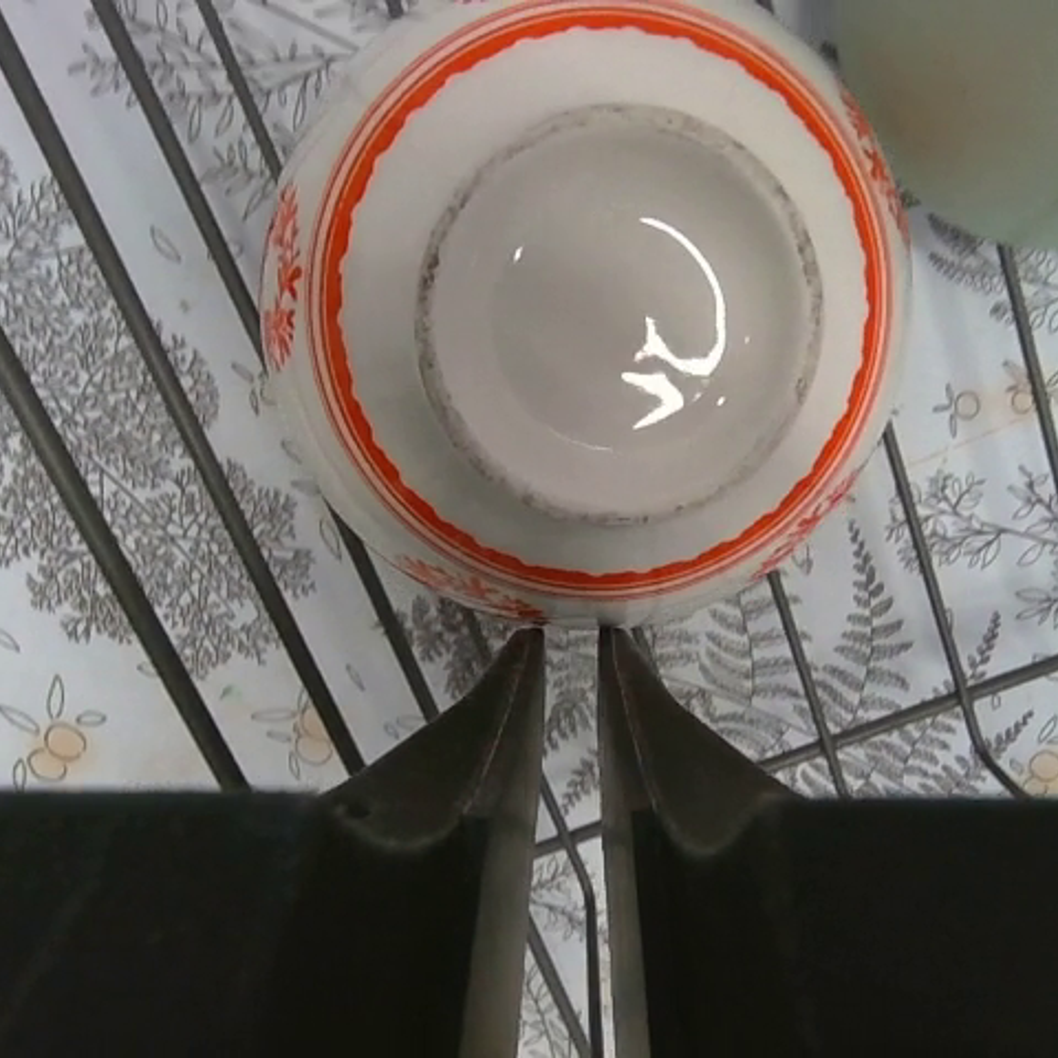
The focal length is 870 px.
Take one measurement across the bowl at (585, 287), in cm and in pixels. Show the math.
Actual span ≈ 9.1 cm
Opposite edges: (263, 311), (904, 311)
Apparent span = 904 − 263 = 641 px
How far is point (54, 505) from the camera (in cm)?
18.9
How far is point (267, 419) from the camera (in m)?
0.19
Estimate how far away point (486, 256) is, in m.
0.10
